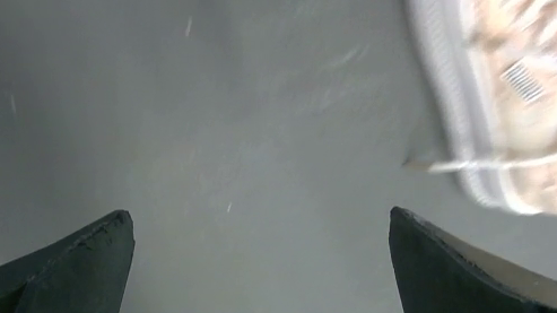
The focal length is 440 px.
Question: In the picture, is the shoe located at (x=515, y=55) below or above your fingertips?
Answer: Above.

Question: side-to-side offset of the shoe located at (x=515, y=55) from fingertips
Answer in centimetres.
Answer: Right 15.1 centimeters.

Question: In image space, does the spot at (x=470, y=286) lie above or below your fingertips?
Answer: Below.

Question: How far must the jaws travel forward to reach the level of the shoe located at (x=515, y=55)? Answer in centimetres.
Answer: 13.6 centimeters.

